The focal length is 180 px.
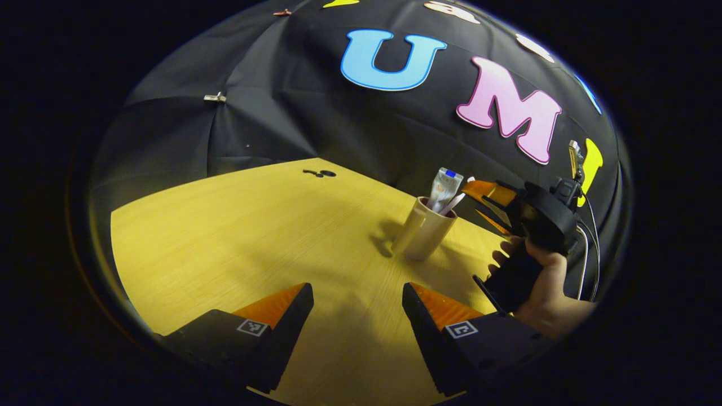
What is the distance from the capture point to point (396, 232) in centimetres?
36.0

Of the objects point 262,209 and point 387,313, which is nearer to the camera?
point 387,313

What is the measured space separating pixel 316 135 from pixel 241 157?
32.3cm

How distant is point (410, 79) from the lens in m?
0.373

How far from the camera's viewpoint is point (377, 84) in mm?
417

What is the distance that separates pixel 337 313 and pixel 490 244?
47.9 cm

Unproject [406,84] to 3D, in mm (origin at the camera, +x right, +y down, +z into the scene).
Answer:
(132, -394, 389)

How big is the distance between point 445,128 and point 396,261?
0.428 m

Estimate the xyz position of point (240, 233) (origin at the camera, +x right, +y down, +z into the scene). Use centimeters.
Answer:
(-18.0, 4.4, 22.4)

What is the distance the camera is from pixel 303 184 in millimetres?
439

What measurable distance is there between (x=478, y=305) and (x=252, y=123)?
0.885 m

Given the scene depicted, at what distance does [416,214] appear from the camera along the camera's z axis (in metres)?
0.233

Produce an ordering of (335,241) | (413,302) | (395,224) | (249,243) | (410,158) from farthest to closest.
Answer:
(410,158)
(395,224)
(335,241)
(249,243)
(413,302)

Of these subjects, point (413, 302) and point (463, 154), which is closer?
point (413, 302)

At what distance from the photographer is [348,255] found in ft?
0.858

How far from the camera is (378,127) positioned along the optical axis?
520 mm

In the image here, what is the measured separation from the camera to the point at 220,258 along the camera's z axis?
16.9cm
